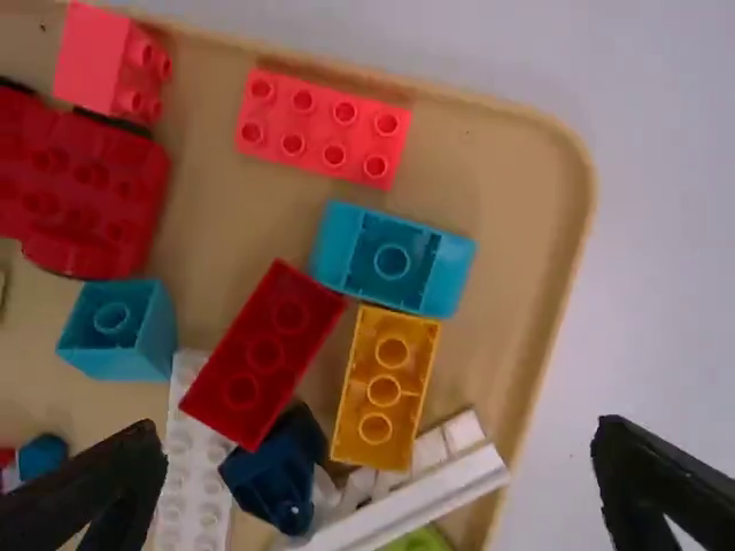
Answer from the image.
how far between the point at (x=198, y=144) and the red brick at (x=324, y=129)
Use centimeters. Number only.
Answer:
5.5
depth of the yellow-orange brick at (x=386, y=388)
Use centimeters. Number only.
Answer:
17.9
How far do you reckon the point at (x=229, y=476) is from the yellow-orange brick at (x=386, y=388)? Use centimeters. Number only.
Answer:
6.9
